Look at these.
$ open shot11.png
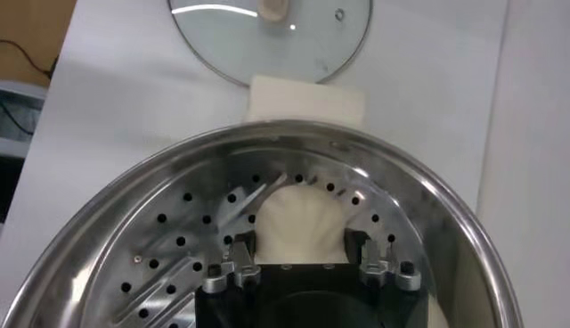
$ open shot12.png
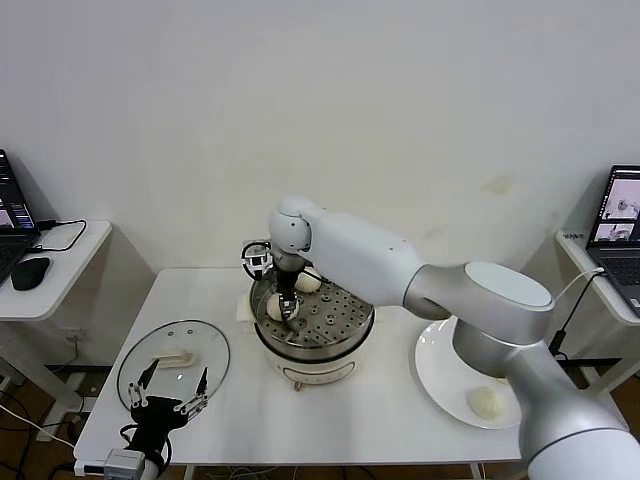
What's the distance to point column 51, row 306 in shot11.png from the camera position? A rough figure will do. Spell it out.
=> seventeen centimetres
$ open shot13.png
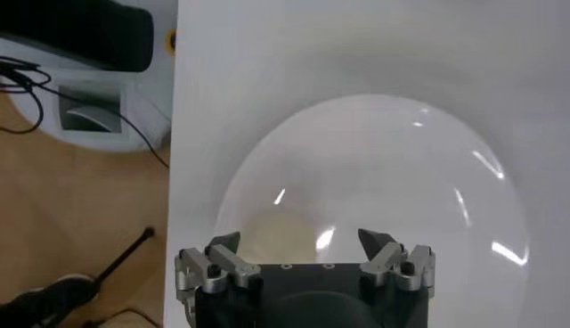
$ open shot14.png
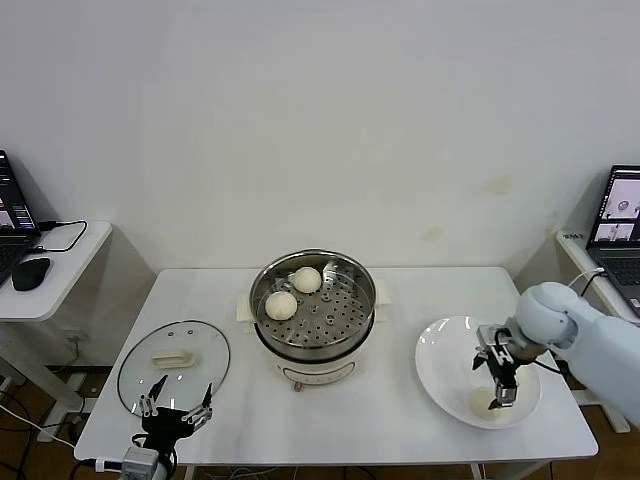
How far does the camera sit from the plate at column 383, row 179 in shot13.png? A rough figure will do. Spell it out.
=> thirty centimetres
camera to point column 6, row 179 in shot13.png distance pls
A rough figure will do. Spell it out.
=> one hundred centimetres
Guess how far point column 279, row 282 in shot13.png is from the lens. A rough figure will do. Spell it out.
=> fifteen centimetres
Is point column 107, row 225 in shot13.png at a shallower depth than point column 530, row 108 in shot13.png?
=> no
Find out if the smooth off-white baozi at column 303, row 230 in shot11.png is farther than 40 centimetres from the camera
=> no
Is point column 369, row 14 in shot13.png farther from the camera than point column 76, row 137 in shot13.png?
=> no
